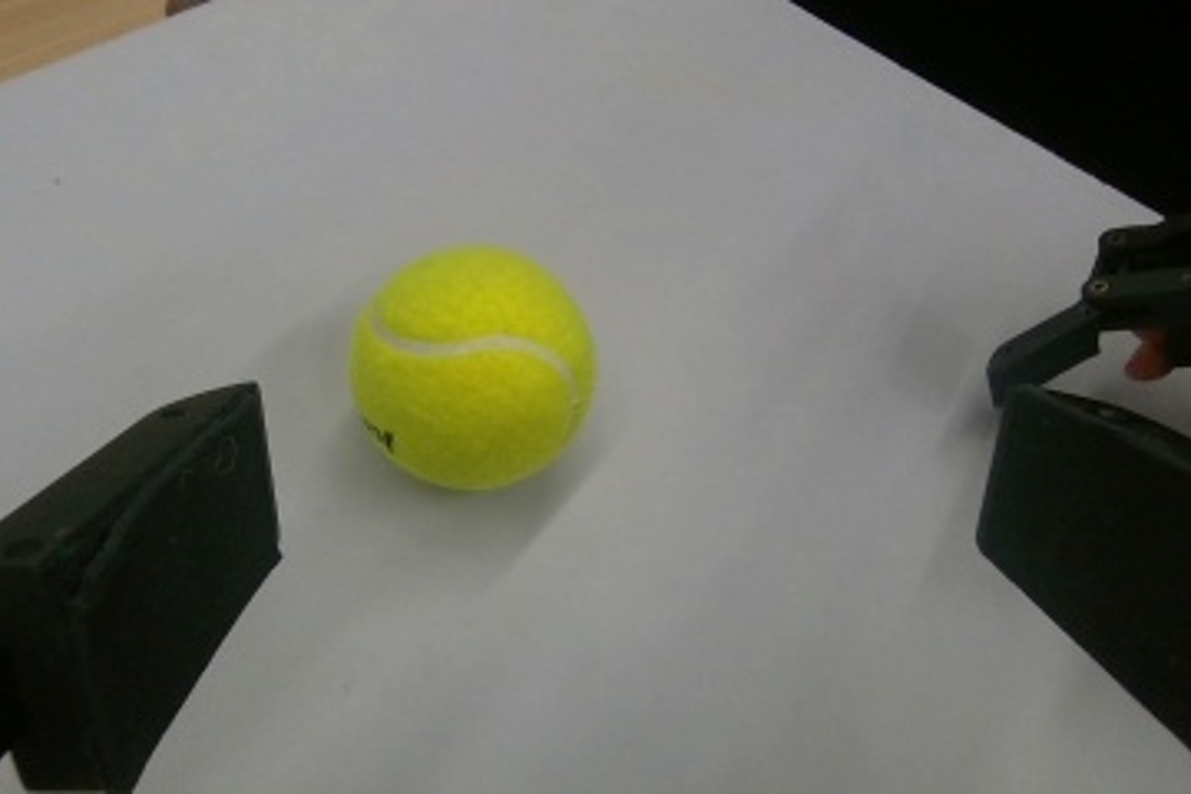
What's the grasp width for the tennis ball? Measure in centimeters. 6.1 cm
